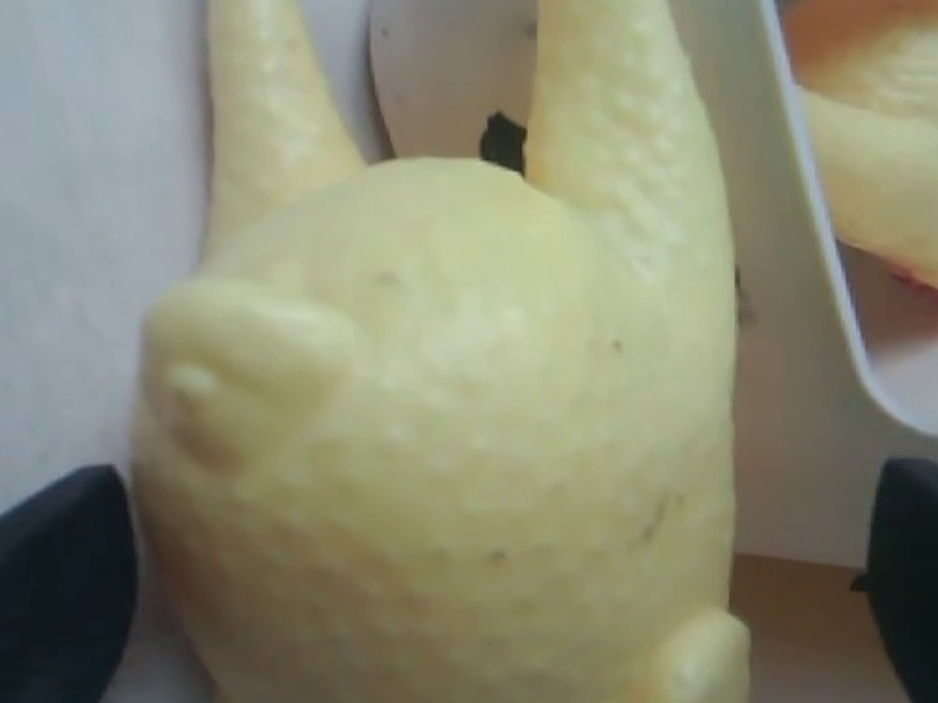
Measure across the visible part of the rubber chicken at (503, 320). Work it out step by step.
True size ≈ 7.9 cm
Endpoints: (146, 320), (735, 320)
Apparent size = 735 - 146 = 589 px
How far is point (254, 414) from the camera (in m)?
0.096
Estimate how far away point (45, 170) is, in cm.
14.5
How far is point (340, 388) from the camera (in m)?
0.097
